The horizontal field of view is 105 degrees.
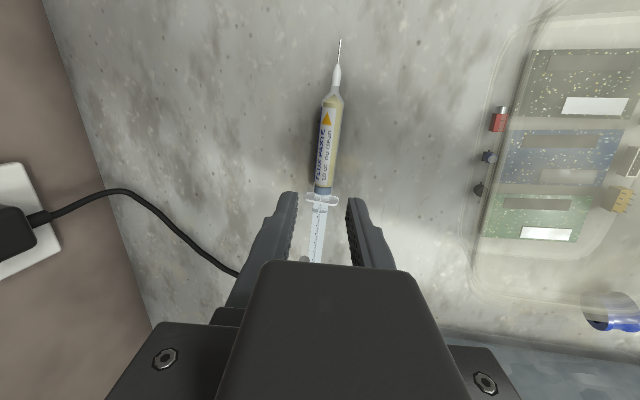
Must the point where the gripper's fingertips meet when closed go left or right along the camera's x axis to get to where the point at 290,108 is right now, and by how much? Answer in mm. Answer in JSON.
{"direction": "left", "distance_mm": 24}

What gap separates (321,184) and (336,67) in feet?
0.265

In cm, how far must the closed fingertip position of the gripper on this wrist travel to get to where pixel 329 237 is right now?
6.7

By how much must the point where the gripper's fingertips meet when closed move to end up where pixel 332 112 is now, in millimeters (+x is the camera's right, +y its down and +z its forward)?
(7, -63, 0)

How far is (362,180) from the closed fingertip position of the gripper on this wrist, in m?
0.049

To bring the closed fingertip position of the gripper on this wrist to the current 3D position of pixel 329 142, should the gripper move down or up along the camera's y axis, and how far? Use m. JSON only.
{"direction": "up", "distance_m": 0.045}

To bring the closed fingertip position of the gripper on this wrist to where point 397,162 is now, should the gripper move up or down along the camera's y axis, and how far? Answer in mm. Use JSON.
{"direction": "up", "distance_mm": 32}

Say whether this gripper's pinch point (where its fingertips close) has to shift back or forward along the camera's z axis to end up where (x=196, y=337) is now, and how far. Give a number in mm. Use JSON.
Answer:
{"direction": "back", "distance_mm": 113}

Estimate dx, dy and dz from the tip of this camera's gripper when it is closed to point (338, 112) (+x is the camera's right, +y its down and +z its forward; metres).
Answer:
(0.011, -0.064, 0.003)

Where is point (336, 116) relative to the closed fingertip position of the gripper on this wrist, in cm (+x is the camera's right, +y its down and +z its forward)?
(1.0, -6.2, 0.3)

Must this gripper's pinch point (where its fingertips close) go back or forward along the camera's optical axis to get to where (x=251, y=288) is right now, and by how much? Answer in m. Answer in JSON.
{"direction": "back", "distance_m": 0.085}

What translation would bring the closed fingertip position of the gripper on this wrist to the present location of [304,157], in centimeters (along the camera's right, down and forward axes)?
(-1.4, -3.9, 3.4)

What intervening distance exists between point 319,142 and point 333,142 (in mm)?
10

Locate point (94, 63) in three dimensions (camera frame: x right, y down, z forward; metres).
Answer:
(-0.193, -0.117, 0.213)

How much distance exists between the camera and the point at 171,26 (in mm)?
187

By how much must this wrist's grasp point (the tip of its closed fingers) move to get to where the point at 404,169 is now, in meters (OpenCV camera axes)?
(0.063, -0.027, 0.020)

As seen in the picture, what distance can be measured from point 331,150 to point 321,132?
0.015 m

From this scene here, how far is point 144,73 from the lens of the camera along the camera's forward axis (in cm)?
20.6

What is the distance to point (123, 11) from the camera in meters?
0.190

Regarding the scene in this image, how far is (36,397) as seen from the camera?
0.229 meters
